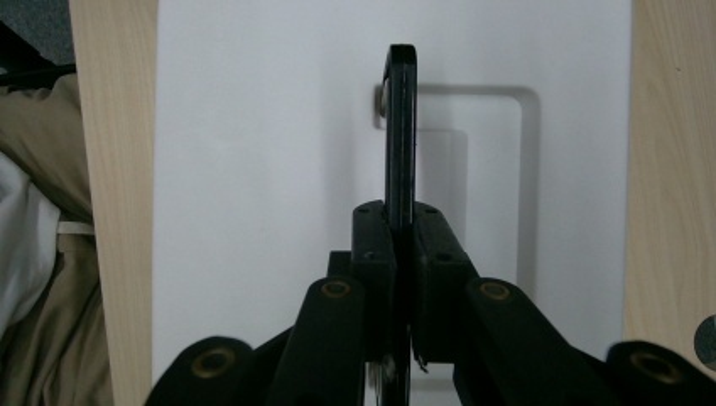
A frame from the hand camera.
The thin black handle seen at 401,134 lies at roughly 9.2cm from the camera.
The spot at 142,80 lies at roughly 30.7cm from the camera.
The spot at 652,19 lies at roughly 31.9cm from the camera.
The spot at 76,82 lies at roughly 38.9cm from the camera.
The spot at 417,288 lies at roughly 8.3cm from the camera.
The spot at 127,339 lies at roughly 30.1cm from the camera.
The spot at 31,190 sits 36.4cm from the camera.
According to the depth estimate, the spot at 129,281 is 30.2cm from the camera.
